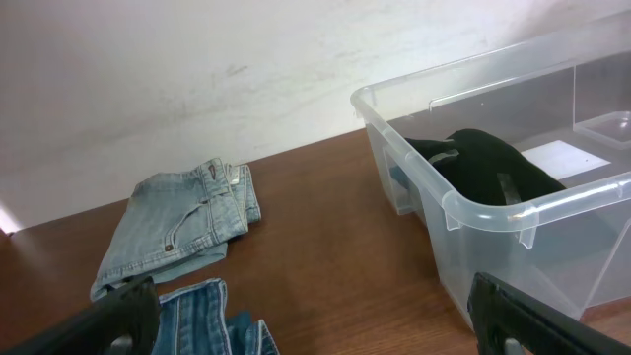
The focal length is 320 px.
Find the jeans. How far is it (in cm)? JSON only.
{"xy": [193, 207], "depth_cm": 47.3}
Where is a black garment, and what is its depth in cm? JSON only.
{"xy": [487, 171], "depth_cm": 30.5}
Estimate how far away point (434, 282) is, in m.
0.292
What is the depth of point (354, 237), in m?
0.372
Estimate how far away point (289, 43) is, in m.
0.550
